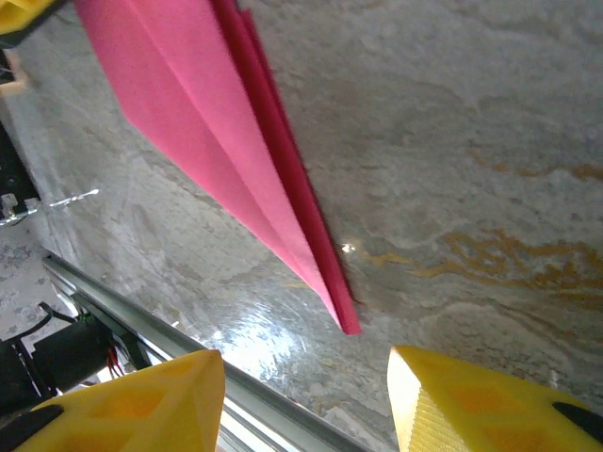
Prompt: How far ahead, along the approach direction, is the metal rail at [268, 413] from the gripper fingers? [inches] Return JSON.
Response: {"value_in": 2.3}

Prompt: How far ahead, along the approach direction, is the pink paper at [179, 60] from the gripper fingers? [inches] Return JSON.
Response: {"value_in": 2.4}

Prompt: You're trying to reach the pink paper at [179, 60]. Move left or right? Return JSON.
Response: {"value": "left"}

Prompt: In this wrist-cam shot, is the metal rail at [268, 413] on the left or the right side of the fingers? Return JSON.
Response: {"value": "left"}

